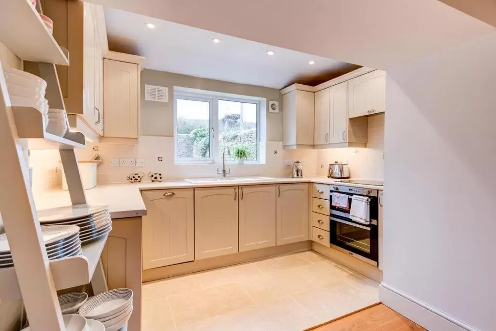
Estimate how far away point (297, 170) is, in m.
3.639
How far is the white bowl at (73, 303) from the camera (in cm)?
110.3
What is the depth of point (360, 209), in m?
2.443
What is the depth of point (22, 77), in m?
0.623
